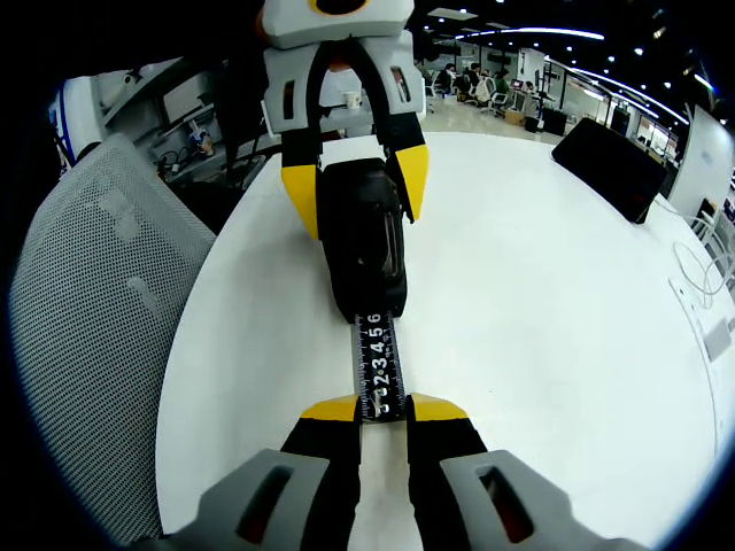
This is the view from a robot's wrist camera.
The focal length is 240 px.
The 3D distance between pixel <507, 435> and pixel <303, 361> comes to 0.130 m.
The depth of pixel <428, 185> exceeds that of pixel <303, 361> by 0.126 m.
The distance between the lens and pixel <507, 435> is 0.101 m.
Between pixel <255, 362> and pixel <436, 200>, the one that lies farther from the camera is pixel <436, 200>.
